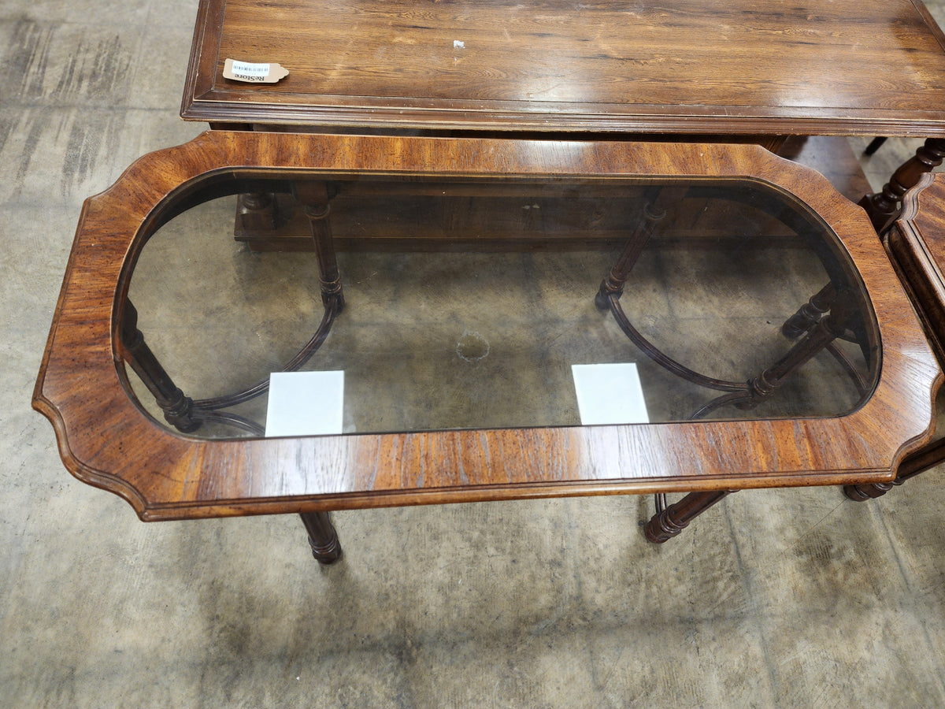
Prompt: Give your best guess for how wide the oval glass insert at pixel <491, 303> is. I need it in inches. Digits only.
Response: 14

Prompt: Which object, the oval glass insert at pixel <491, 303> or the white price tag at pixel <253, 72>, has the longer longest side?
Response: oval glass insert

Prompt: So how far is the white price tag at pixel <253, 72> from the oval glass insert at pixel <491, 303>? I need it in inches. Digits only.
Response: 22

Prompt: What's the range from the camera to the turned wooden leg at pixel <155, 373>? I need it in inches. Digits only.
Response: 36

